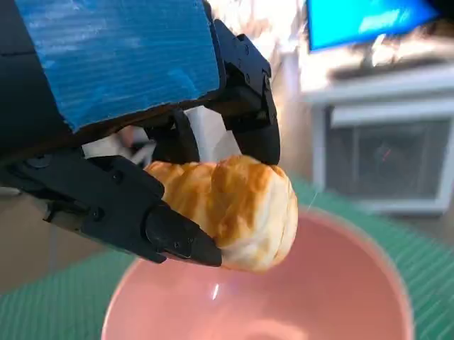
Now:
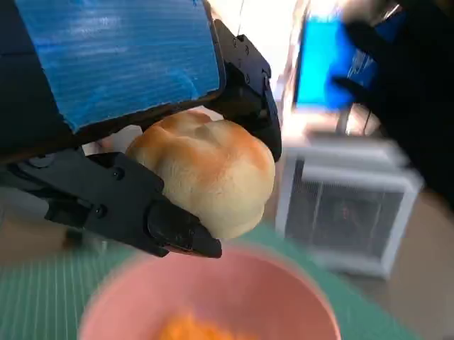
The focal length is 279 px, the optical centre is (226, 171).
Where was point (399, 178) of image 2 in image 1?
[445, 103]
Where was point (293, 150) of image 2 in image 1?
[317, 98]
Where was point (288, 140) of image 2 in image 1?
[310, 91]
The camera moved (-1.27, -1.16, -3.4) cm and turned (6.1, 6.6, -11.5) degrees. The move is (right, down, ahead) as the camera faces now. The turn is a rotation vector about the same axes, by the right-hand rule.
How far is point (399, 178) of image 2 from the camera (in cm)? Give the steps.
Same point in image 1: (445, 103)
Lens distortion: small
With the camera's turn undone = (445, 103) rotated by (-6.1, -6.6, 11.5) degrees = (401, 175)
Shift in y = 175 - 178 = -3 px, too small to triangulate
Depth: about 95.3 cm
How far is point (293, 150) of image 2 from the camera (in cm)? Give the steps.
Same point in image 1: (317, 98)
Lens distortion: small
With the camera's turn undone = (317, 98) rotated by (-6.1, -6.6, 11.5) degrees = (291, 146)
Shift in y = 146 - 150 = -4 px, too small to triangulate
Depth: about 100.1 cm
